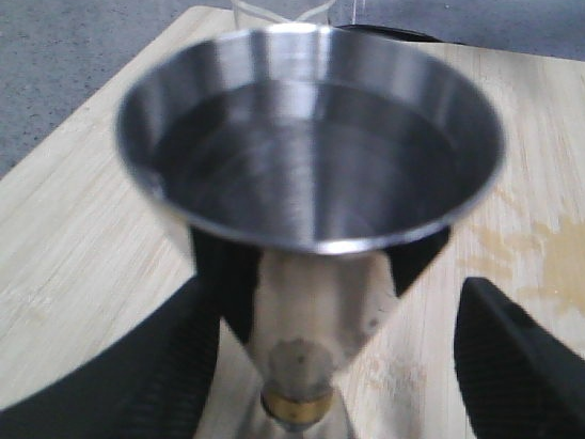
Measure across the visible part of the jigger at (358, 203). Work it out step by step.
True size ≈ 4.2 cm
Endpoints: (199, 273), (503, 141)
Size in the image = √((503 − 199)² + (273 − 141)²) = 331 px
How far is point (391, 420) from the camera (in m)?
0.15
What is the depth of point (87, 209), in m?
0.21
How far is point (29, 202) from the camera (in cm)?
21.1
